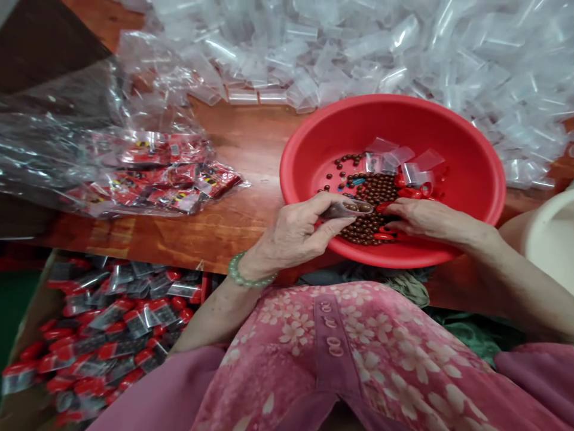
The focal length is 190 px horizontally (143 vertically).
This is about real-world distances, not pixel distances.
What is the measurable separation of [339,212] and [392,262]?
0.119 metres

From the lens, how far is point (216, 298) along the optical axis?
0.733 ft

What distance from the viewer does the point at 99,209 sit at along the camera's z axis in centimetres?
34.6

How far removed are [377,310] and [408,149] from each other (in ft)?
1.175

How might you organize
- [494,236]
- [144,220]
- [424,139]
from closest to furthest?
[494,236], [424,139], [144,220]

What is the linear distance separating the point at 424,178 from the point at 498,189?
114 mm

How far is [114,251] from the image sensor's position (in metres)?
0.366

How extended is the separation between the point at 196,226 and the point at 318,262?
0.232 m

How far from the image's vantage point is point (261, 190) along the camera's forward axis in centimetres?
37.0

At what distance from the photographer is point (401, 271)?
30.3cm

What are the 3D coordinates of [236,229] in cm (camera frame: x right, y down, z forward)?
(-8.9, 3.3, 36.0)

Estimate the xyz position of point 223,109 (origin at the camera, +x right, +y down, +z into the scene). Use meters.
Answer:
(-0.120, -0.272, 0.396)

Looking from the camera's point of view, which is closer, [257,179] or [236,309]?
[236,309]

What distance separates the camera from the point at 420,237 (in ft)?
0.783

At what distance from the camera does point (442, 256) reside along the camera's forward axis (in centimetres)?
23.1

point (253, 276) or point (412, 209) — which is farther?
point (412, 209)

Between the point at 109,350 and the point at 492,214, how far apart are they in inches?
29.58

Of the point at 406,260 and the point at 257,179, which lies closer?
the point at 406,260

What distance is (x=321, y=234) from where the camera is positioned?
0.605ft

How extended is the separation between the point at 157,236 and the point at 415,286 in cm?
46.3

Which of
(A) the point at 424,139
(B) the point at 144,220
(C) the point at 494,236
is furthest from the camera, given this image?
(B) the point at 144,220

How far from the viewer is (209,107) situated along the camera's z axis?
0.395 m

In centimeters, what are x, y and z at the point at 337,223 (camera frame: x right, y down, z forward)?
(5.1, 1.1, 18.9)
